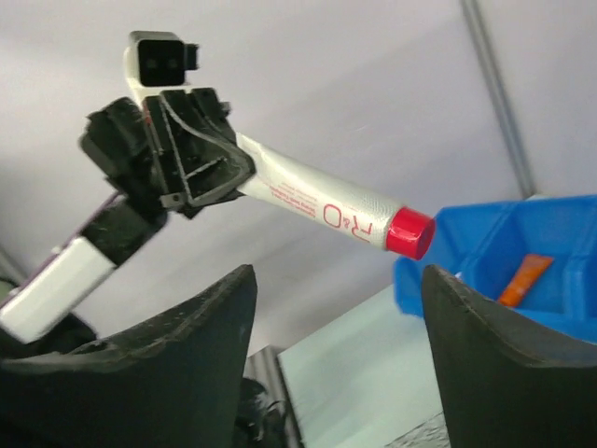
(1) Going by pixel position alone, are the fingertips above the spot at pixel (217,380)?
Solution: Yes.
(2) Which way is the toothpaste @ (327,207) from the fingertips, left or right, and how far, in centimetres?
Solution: Left 0.6 centimetres.
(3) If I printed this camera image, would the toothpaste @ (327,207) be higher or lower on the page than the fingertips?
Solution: Higher.
